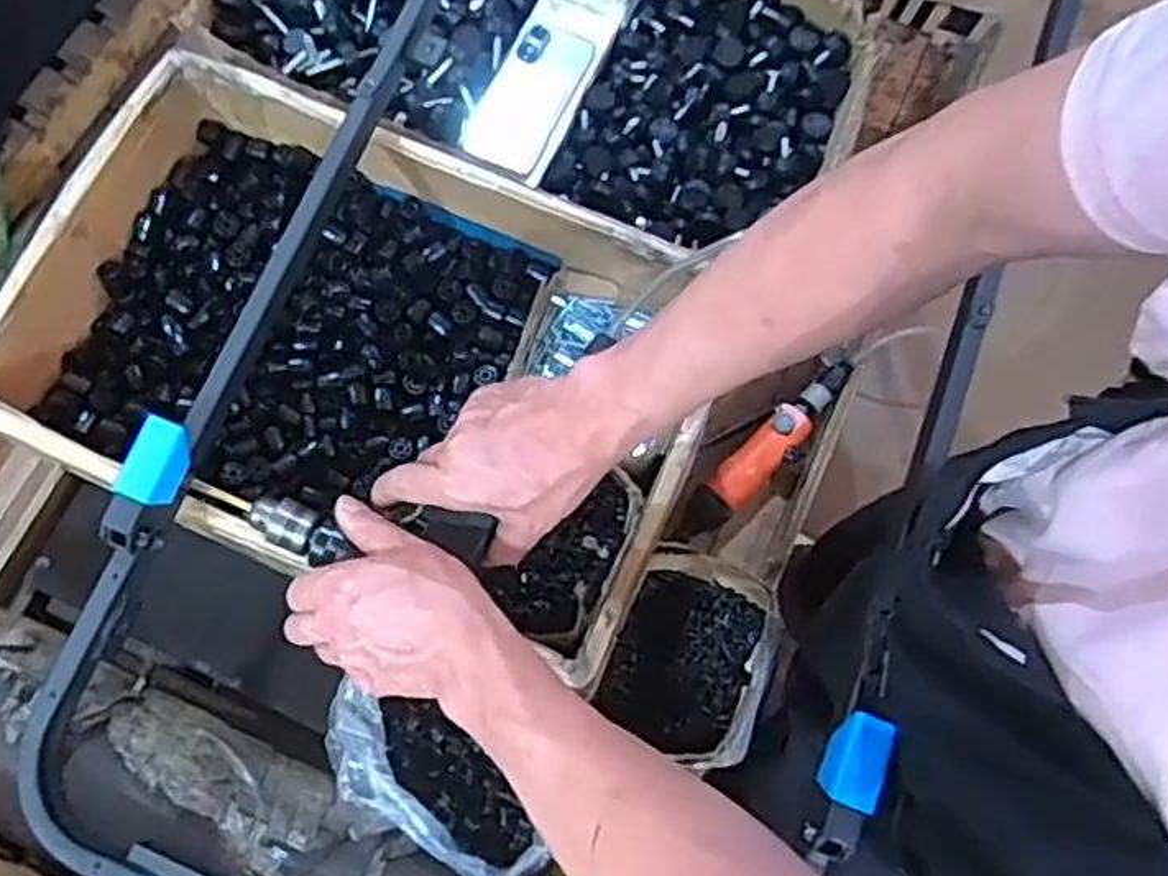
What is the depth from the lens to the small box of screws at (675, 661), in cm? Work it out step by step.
Opposite edges: (737, 570), (659, 751)
Real size parallel to the image plane: about 16.6 cm
Size in pixels = sqrt((737 - 659)^2 + (751 - 570)^2) = 197 px
Focal length: about 930 px
Distance = focal length * real size / size in pixels = 930 * 16.6 / 197 = 78.4 cm
